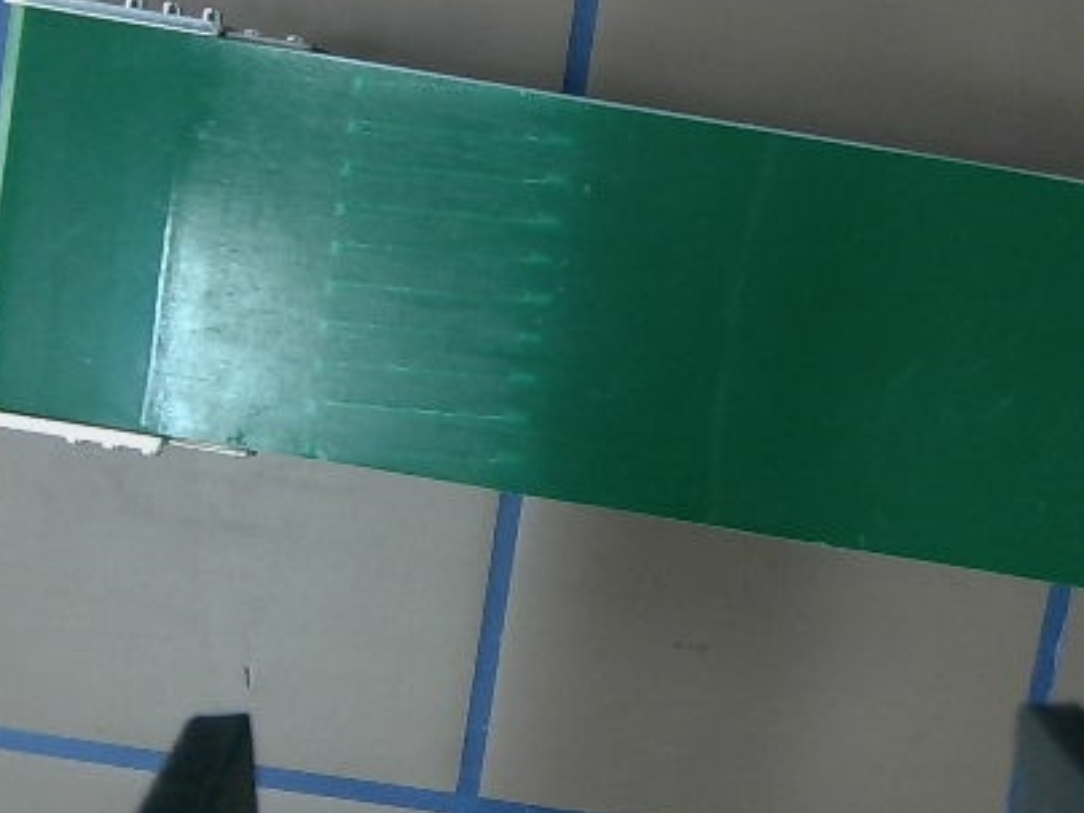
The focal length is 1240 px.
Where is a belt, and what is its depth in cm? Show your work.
Position in the image: (739, 342)
Edges: (663, 517), (725, 125)
Size in the image = √((725 - 663)² + (517 - 125)²) = 397 px
True size ≈ 14.6 cm
Depth = focal length · true size / size in the image = 1240 · 14.6 / 397 = 45.6 cm
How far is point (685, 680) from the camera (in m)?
0.541
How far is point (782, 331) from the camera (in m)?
0.452
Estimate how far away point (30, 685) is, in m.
0.546
